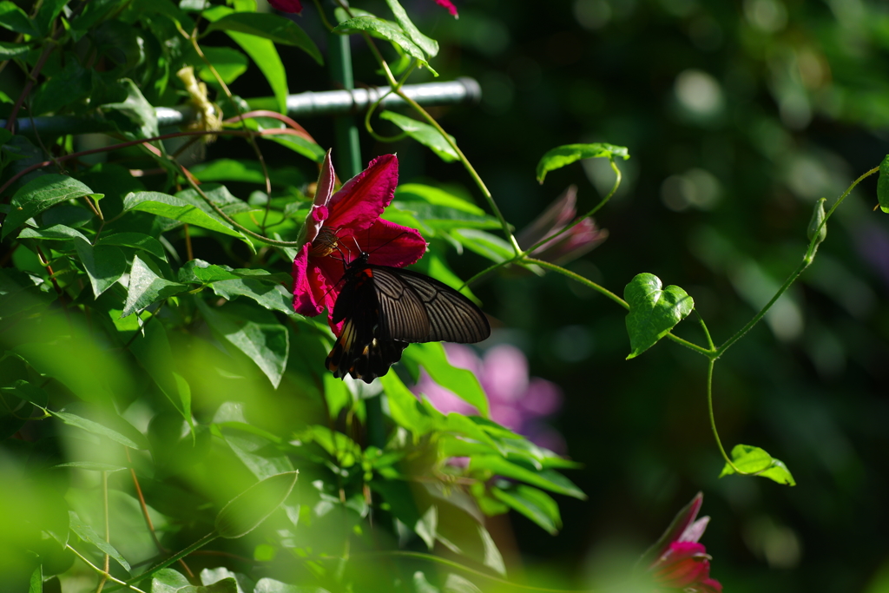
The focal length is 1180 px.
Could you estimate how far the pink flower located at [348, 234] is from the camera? 51.7 cm
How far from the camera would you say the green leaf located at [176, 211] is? 48.9 cm
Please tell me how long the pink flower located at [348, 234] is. 7.9 cm
